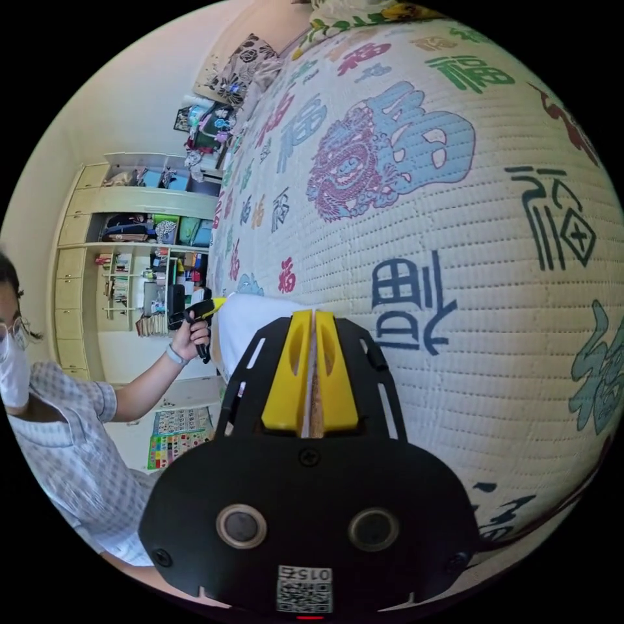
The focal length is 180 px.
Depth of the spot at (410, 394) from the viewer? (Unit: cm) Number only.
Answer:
11.2
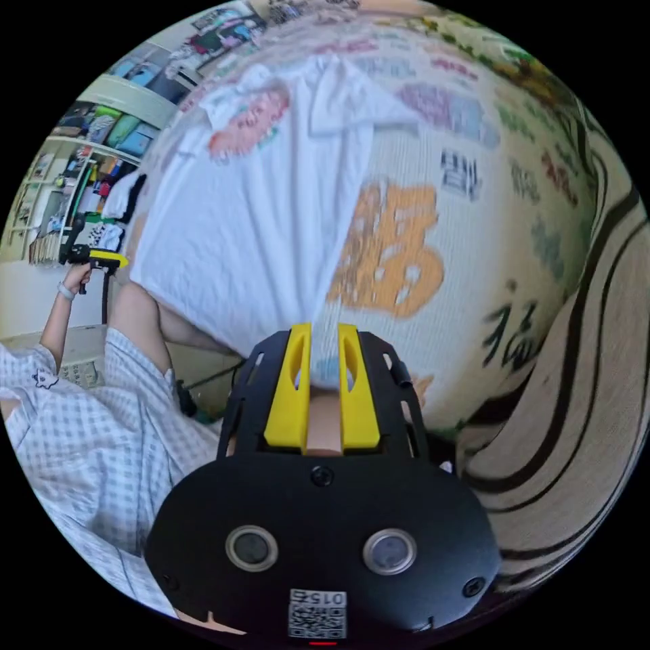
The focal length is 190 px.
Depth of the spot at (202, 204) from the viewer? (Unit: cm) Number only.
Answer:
25.1
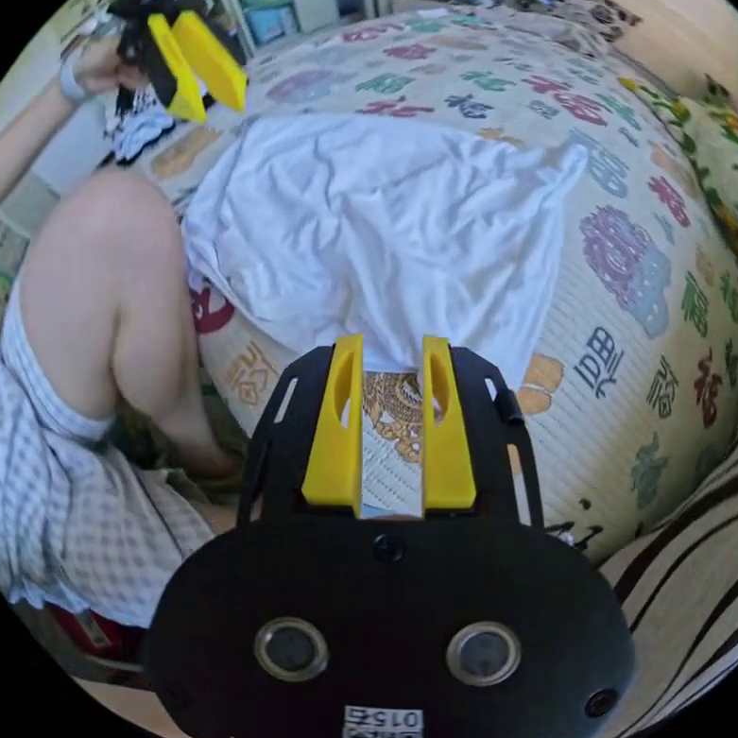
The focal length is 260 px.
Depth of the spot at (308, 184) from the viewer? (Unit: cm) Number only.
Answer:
27.0
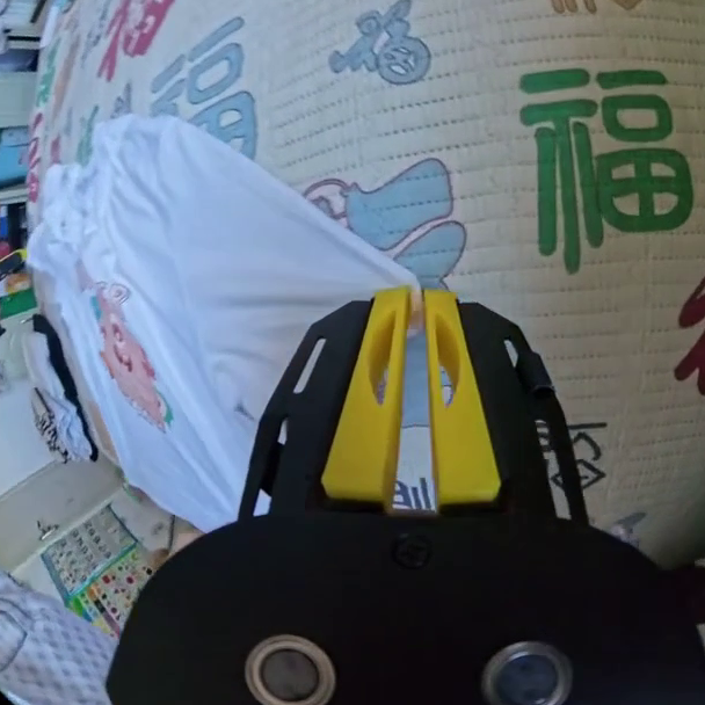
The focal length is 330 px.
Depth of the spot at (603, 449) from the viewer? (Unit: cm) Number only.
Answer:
16.0
